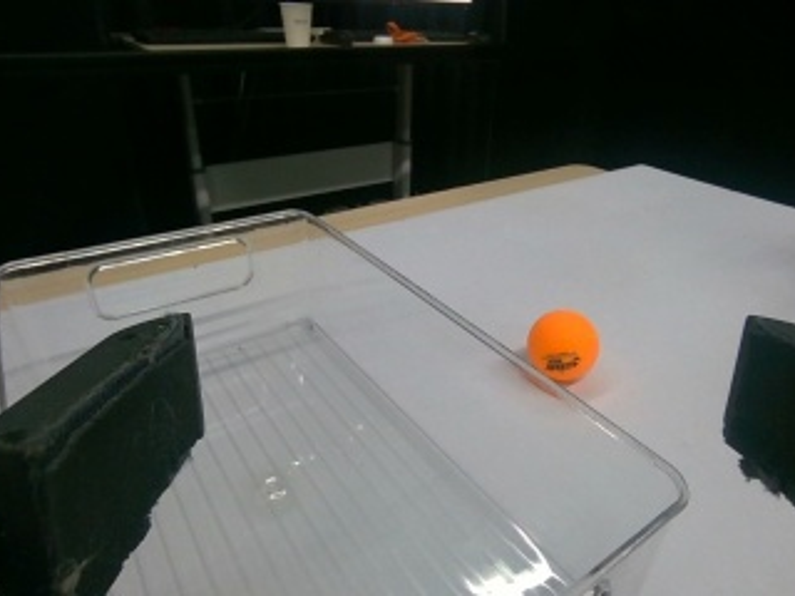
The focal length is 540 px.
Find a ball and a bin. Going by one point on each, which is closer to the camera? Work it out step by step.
Ball: at (562, 343), depth ≈ 29.9 cm
Bin: at (311, 448), depth ≈ 26.5 cm
Compare the depths: 26.5 < 29.9
Answer: bin
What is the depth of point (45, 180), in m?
1.32
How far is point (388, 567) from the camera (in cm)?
21.1
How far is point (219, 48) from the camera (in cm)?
121.9
